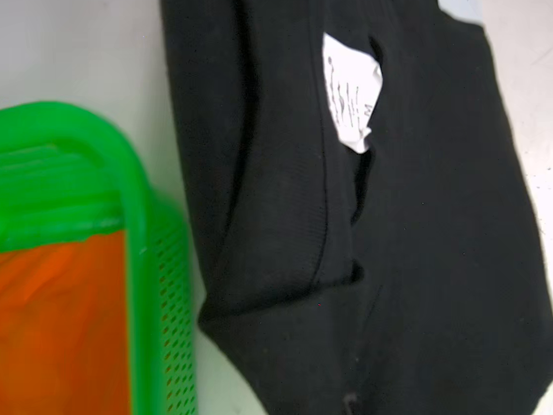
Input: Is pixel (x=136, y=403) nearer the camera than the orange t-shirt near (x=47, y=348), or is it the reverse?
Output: Pixel (x=136, y=403).
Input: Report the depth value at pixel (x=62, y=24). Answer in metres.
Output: 0.326 m.
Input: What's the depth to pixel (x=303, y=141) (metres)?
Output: 0.083 m.
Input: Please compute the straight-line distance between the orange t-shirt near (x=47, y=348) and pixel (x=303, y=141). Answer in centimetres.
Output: 26.9 cm.
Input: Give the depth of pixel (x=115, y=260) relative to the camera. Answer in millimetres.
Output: 249 mm.
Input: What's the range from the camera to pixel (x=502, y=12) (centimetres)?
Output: 21.5 cm.
